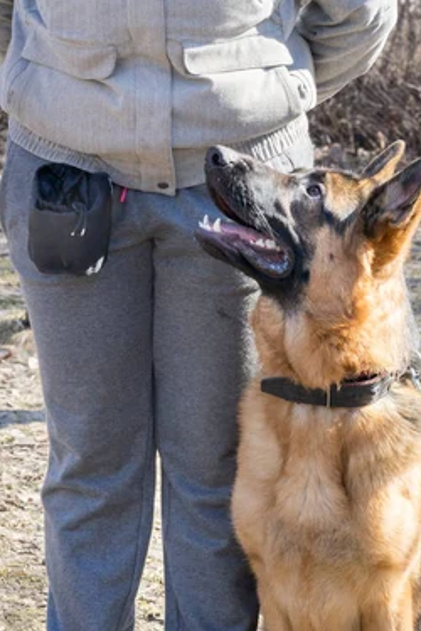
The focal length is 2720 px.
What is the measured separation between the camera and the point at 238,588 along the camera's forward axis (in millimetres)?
6809

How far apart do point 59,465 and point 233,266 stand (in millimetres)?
726

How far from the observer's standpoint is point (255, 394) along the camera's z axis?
21.6 ft

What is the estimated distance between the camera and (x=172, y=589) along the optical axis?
22.5 ft

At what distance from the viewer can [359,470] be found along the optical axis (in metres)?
6.42

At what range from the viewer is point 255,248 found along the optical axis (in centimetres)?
617

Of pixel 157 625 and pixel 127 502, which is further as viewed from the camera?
pixel 157 625

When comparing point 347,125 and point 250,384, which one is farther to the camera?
point 347,125

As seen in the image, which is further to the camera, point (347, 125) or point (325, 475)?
point (347, 125)

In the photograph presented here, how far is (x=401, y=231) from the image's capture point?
6352 mm

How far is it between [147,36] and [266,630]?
1699mm

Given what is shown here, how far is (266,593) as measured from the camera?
6636 millimetres

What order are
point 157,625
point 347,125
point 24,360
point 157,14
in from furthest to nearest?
point 347,125, point 24,360, point 157,625, point 157,14

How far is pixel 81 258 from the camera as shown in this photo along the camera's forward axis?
19.7ft

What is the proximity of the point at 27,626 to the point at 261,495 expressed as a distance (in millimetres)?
2466

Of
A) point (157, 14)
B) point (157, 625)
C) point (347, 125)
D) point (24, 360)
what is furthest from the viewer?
point (347, 125)

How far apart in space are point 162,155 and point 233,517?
100 centimetres

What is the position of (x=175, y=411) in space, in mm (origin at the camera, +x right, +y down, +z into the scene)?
(-83, 231, 6549)

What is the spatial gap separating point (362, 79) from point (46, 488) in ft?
51.3

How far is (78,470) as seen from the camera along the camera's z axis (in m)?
6.49

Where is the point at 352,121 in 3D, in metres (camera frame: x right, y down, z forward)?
(1.16, -1.58, 22.28)

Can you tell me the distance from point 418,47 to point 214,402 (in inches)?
633

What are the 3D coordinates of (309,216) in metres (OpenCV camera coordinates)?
(0.23, -0.23, 6.42)
